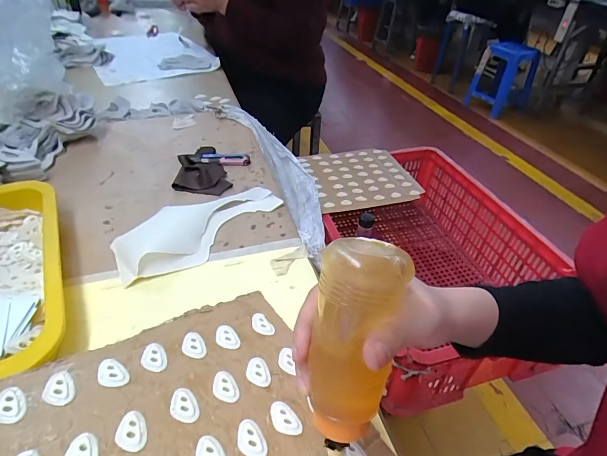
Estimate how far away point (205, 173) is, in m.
0.506
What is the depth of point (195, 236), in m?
0.416
